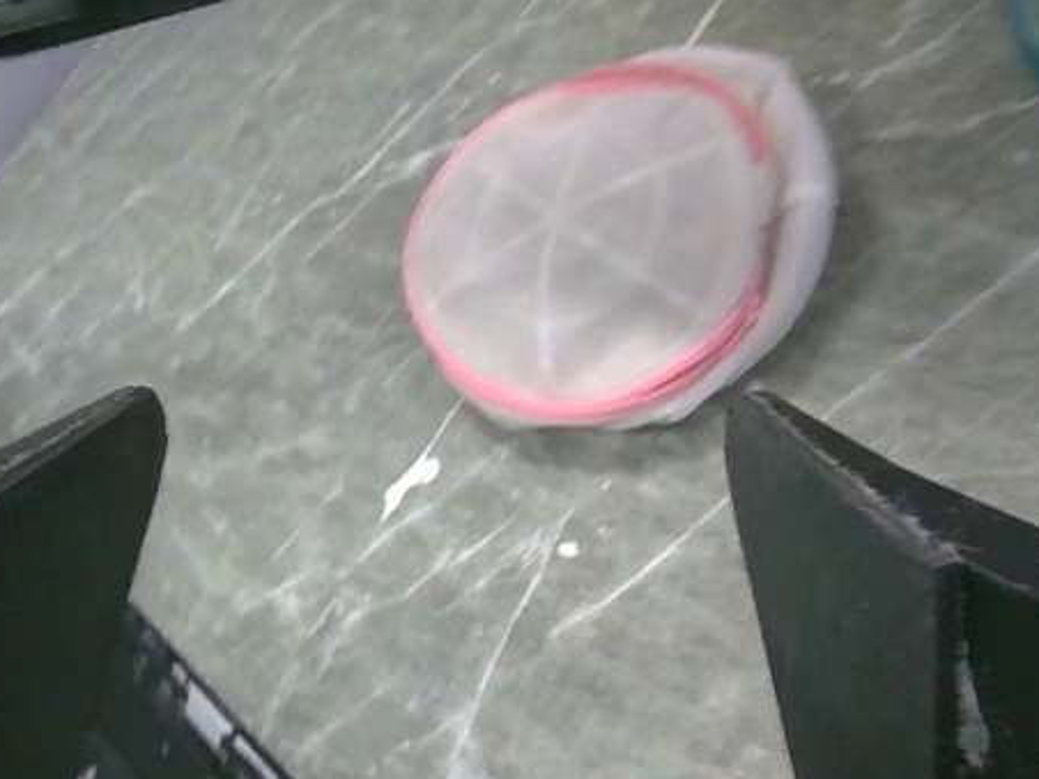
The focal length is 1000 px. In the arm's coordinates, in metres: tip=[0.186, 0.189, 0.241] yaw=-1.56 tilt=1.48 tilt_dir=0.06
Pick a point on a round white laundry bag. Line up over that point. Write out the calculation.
Round white laundry bag: at (617, 244)
Where the gripper would land: (818, 699)
Gap right in the image ≈ -0.035 m
Gap up in the image ≈ 0.157 m
Image right, in the arm's axes = (cos(yaw), sin(yaw)) = (cos(-1.56), sin(-1.56)) = (0.011, -1.000)
Image up, in the arm's axes = (-sin(yaw), cos(yaw)) = (1.000, 0.011)
Move = gap right · image right + gap up · image up = -0.035 · (0.011, -1.000) + 0.157 · (1.000, 0.011) = (0.157, 0.037) m
Goal = tip + move = (0.186, 0.189) + (0.157, 0.037) = (0.343, 0.226) m
Distance to move = √(0.157² + 0.037²) = 0.161 m
Lined up to begin with (within 0.02 m)? 0.161 ≥ 0.02, so no
